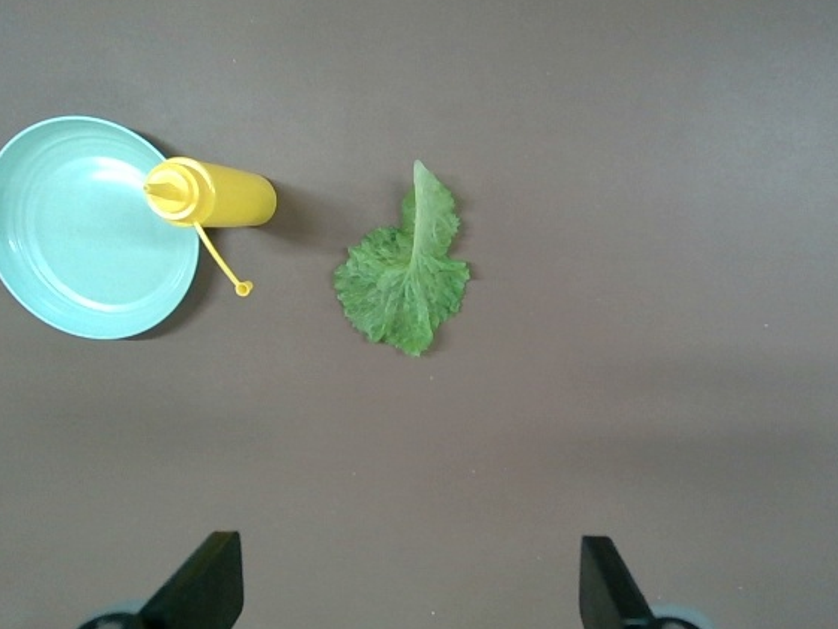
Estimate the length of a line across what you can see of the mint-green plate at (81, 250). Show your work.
Actual size ~ 19.9 cm
Edges: (41, 123), (130, 335)
Size in the image = sqrt((130 - 41)**2 + (335 - 123)**2) = 230 px
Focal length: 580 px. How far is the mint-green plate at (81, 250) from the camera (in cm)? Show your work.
Distance from the camera = focal length * actual size / size in the image = 580 * 19.9 / 230 = 50.2 cm
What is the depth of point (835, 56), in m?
0.496
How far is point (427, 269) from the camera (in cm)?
52.9
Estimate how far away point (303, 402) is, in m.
0.575
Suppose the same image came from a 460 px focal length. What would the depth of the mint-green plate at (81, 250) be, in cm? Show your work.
Distance from the camera = focal length * actual size / size in the image = 460 * 19.9 / 230 = 39.8 cm
